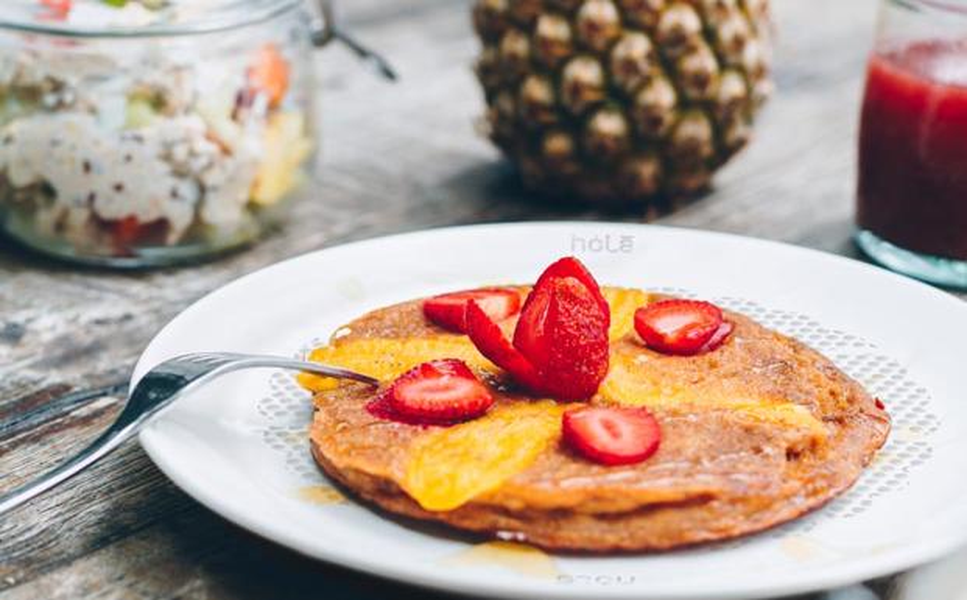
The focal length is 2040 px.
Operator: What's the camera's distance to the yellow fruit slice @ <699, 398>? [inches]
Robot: 22.3 inches.
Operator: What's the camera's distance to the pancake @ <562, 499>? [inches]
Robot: 20.0 inches.
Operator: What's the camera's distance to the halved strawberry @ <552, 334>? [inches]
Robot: 21.9 inches.
